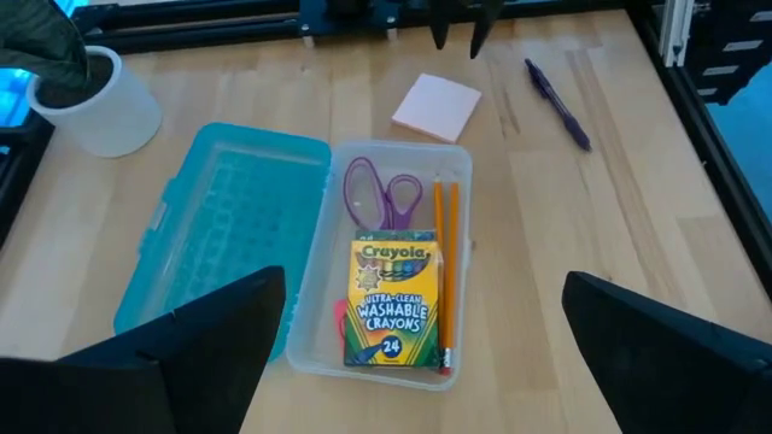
(1) Compute the x-y correction (tool frame, no approach) needed to point the gripper at the yellow-green crayon box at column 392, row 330. Roughly is fine. Don't use digits.
Solution: Left eight millimetres / down one hundred twenty millimetres.
(2) Measure how far the pink notepad is from the gripper's fingertips. Roughly is fine. Don't use digits.
Solution: Three hundred sixty-one millimetres.
(3) How far must you still advance to be level with the yellow-green crayon box? Roughly is fine. Don't use digits.
Solution: One hundred forty-eight millimetres.
